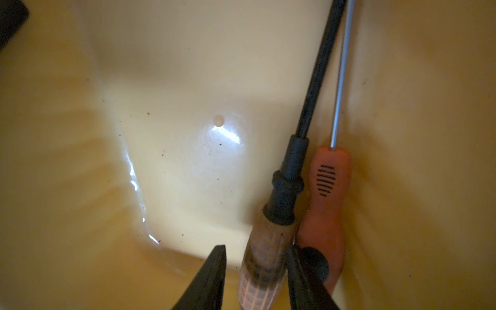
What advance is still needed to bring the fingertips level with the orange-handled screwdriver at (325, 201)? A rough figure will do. Approx. 7mm.
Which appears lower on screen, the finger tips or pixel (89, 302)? Pixel (89, 302).
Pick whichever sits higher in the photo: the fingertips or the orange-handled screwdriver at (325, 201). The orange-handled screwdriver at (325, 201).
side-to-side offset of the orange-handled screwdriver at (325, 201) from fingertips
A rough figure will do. Right: 37mm.
